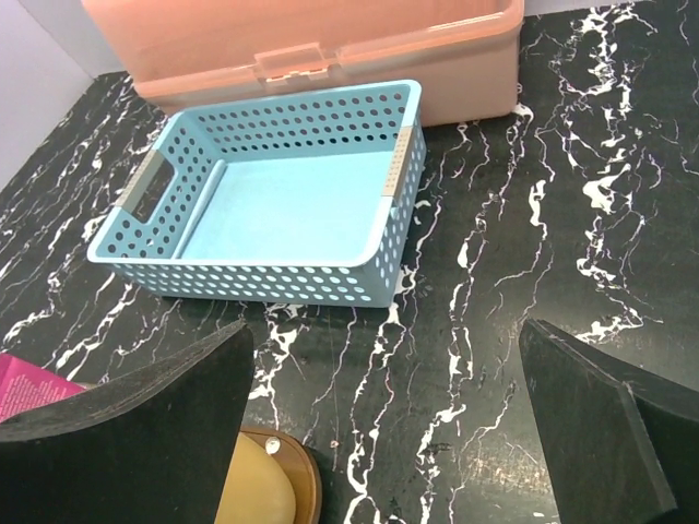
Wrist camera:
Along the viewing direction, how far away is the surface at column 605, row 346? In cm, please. roughly 32 centimeters
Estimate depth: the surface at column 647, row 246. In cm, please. roughly 35 centimeters
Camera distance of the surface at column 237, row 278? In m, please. roughly 0.42 meters
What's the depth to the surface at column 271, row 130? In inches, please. roughly 21 inches
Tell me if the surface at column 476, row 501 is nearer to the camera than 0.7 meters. yes
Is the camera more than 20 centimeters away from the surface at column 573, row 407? no
